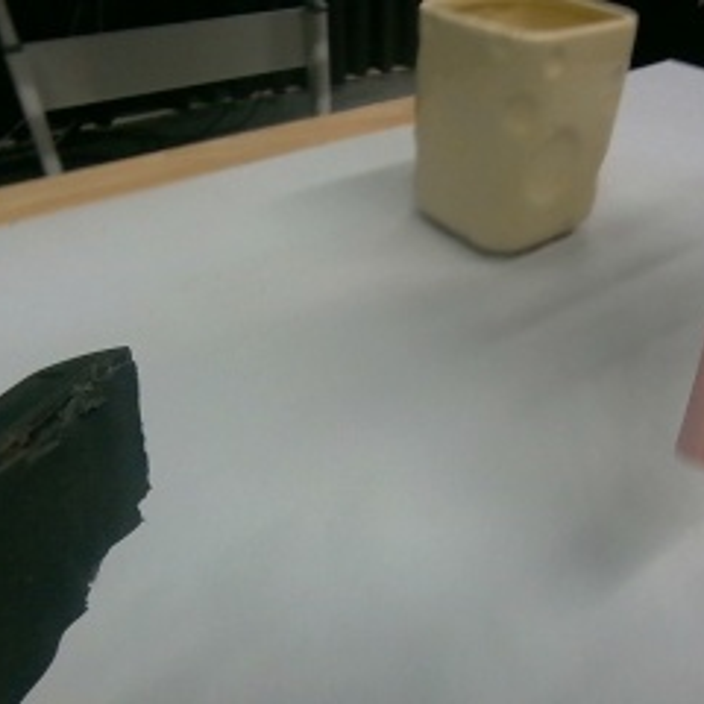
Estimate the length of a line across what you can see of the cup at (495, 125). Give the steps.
Physical size ~ 9.6 cm
Edge pixels: (419, 124), (612, 129)
Size in pixels = sqrt((612 - 419)**2 + (129 - 124)**2) = 193 px
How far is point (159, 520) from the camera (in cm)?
20.9
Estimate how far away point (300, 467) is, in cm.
22.8
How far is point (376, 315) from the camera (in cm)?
29.7
